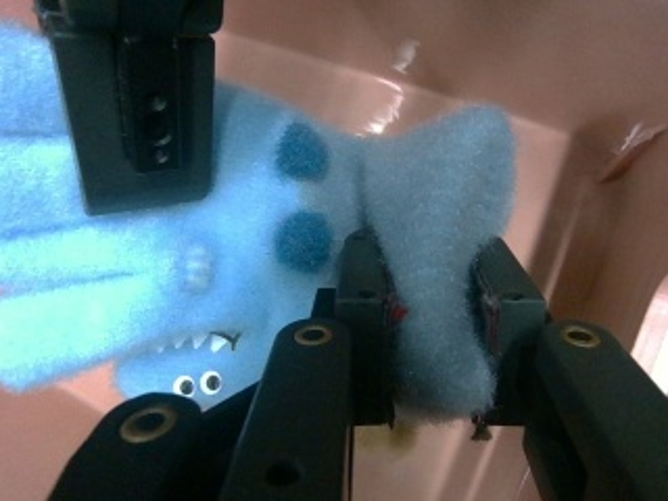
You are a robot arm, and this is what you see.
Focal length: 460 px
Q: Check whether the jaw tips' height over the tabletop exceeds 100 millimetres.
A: no
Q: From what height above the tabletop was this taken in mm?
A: 168 millimetres
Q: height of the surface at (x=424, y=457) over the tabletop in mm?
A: 0 millimetres
